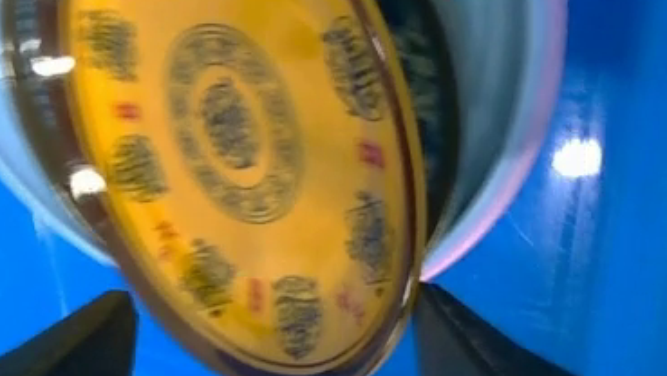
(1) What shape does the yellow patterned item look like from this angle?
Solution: It looks like a tilted oval.
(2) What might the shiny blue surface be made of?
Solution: It looks like smooth, glossy plastic, though the photo can't confirm that.
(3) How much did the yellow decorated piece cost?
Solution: The photo can't tell.
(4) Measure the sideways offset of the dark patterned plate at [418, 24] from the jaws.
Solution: For the dark patterned plate at [418, 24]: 3.2 cm right.
